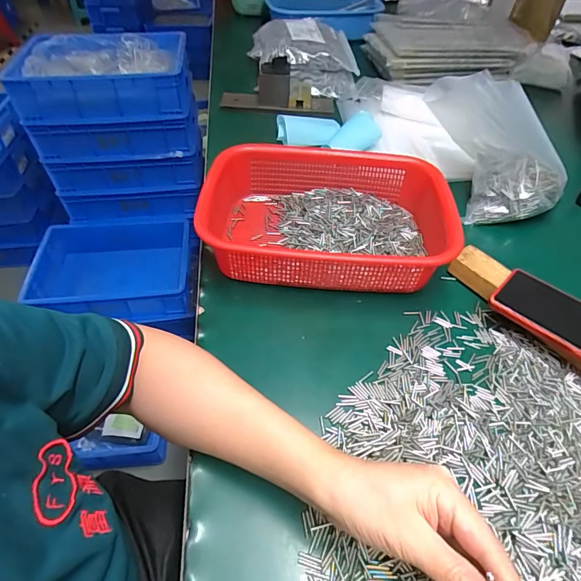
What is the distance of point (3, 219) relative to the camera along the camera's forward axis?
131.3cm

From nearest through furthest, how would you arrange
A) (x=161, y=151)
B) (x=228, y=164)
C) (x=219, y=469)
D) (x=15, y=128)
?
1. (x=219, y=469)
2. (x=228, y=164)
3. (x=161, y=151)
4. (x=15, y=128)

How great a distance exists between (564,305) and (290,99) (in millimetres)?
581

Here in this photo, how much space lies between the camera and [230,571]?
0.956 ft

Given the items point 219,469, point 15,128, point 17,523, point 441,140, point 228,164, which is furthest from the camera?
point 15,128

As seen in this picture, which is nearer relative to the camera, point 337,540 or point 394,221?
point 337,540

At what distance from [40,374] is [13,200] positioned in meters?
1.31

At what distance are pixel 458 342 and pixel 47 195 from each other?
142.9 centimetres

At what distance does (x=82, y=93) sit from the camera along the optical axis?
36.85 inches

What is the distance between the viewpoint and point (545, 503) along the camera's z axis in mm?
317

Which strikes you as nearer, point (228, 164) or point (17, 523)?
point (17, 523)

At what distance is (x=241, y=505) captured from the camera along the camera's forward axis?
1.046ft

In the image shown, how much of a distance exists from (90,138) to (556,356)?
3.543ft

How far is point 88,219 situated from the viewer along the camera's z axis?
3.889ft

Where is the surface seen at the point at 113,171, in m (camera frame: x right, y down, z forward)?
(-0.479, -0.322, 1.091)

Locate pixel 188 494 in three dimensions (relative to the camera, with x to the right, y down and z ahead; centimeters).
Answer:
(-8.2, 16.4, 32.4)

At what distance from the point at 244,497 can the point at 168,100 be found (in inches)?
37.39

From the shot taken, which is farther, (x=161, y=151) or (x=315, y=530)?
(x=161, y=151)

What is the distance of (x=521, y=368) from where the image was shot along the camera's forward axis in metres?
0.40

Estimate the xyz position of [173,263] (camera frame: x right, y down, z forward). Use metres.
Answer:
(-0.372, -0.085, 1.283)

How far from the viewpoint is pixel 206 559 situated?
0.30 metres

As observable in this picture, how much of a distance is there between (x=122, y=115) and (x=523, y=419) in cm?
104.7

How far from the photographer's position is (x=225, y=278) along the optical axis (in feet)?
1.55
